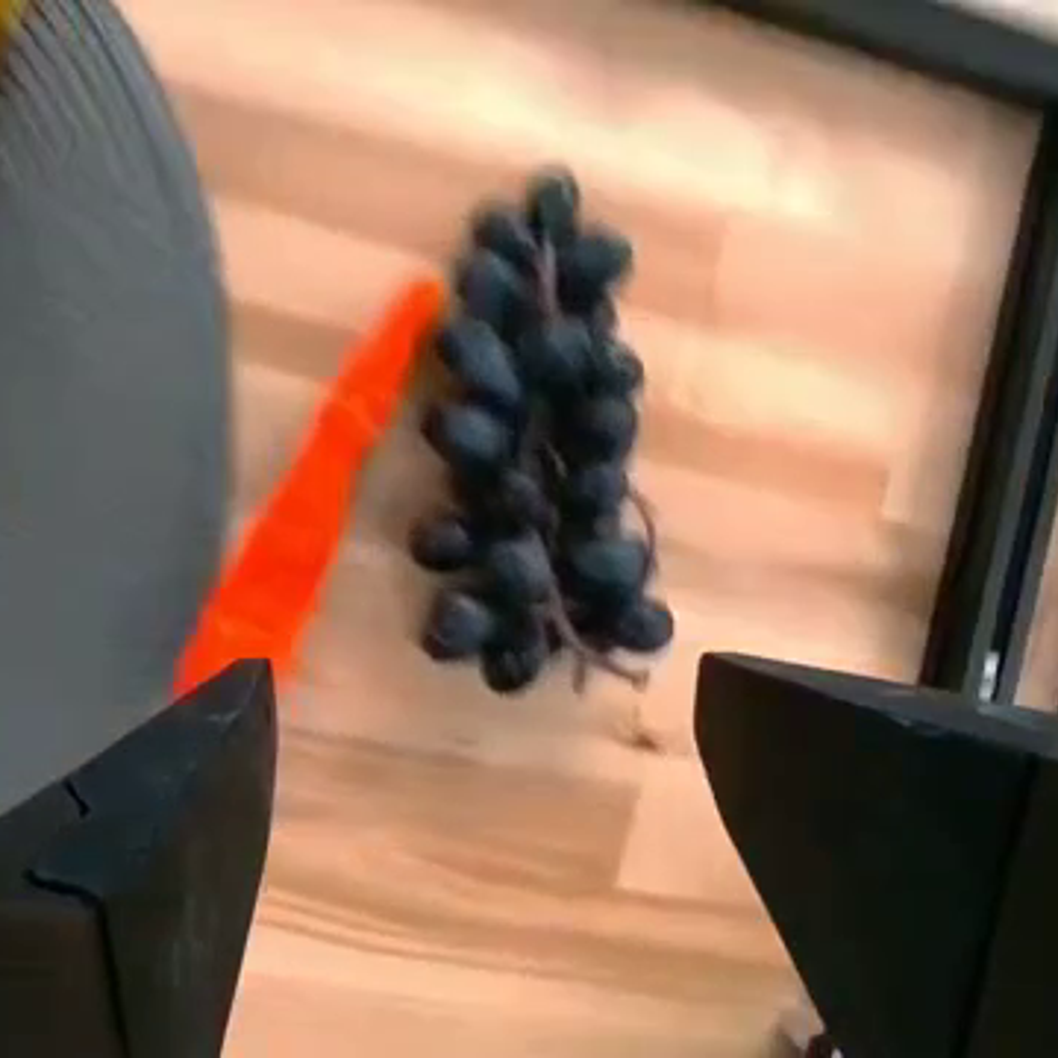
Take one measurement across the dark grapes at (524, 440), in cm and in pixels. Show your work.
Physical span ≈ 13.0 cm
Edges: (497, 204), (550, 660)
Apparent span = sqrt((550 - 497)^2 + (660 - 204)^2) = 459 px
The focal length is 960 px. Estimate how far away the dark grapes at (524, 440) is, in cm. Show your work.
Distance from the camera = focal length * physical span / apparent span = 960 * 13.0 / 459 = 27.2 cm
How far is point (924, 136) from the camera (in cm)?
31.3
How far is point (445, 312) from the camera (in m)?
0.283
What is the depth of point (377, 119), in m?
0.286
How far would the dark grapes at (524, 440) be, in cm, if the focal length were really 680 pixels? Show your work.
Distance from the camera = focal length * physical span / apparent span = 680 * 13.0 / 459 = 19.3 cm
